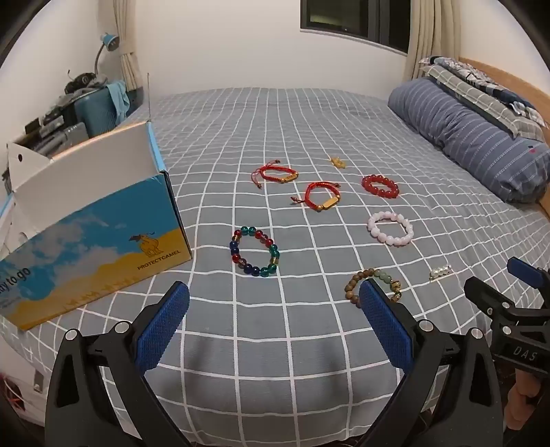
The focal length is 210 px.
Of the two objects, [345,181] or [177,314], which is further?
[345,181]

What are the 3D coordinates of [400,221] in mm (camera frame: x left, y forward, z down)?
(-195, 281, -7)

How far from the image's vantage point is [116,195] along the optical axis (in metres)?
0.138

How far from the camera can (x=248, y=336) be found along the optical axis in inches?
6.59

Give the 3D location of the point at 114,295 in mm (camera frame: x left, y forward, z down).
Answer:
(184, 184, 81)

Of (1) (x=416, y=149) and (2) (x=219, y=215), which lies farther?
(1) (x=416, y=149)

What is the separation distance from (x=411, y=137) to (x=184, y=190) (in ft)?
2.922

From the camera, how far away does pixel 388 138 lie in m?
0.646

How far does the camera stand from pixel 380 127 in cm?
73.8

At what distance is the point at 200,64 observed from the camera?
89.0 centimetres

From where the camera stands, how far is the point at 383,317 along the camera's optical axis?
78mm

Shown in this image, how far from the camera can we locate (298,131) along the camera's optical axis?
1.989 feet

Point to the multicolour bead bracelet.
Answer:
(254, 252)

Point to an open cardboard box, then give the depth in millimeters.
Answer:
(103, 237), 149 millimeters

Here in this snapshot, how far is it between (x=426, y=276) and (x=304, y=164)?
1.004ft

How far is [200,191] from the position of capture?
1.074ft

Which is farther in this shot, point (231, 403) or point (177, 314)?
point (231, 403)

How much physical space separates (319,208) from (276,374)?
0.715 ft

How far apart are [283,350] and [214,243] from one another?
14.7 cm
